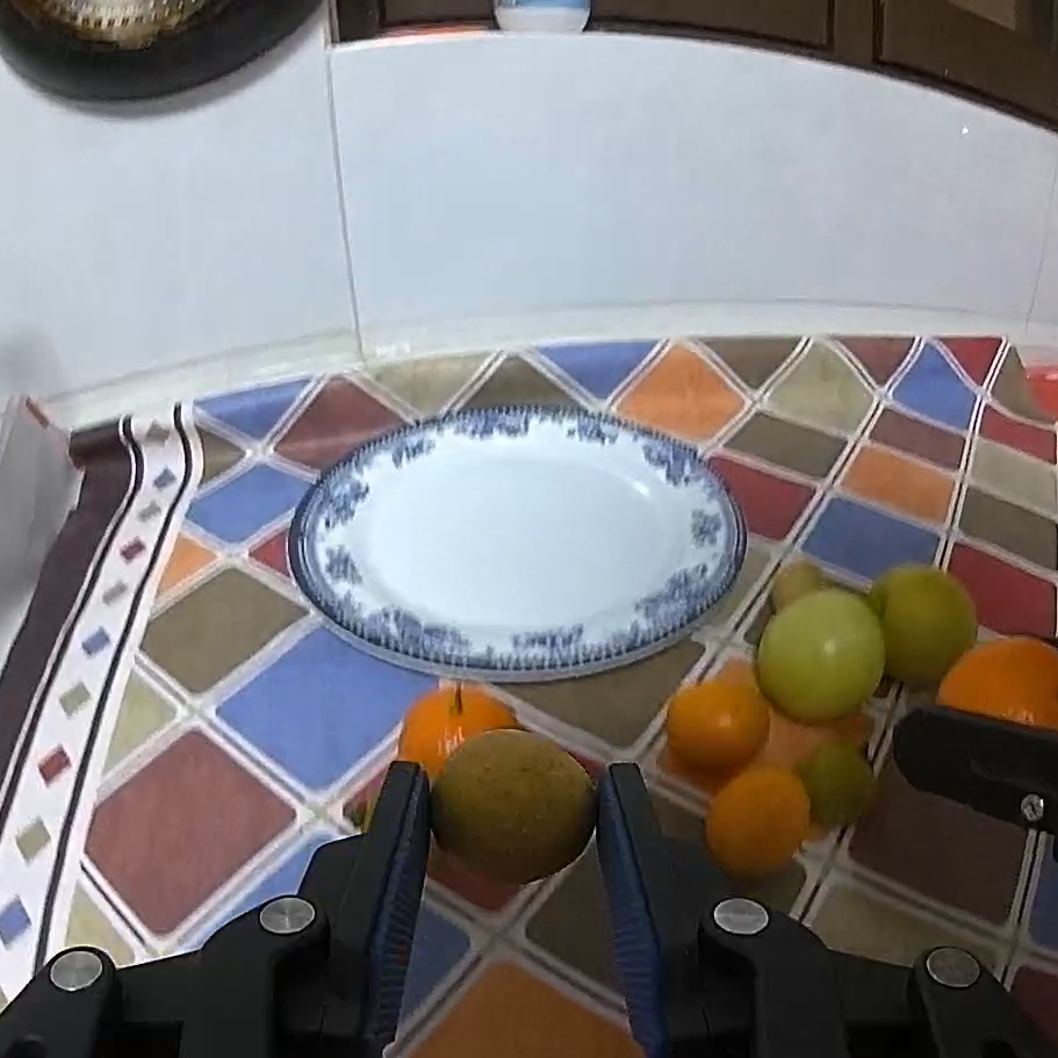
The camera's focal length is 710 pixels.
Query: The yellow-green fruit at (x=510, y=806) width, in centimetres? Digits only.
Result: 2.7
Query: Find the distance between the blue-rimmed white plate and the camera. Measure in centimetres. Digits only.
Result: 34.3
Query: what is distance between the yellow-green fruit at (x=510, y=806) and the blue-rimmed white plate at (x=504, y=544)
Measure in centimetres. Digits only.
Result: 23.9
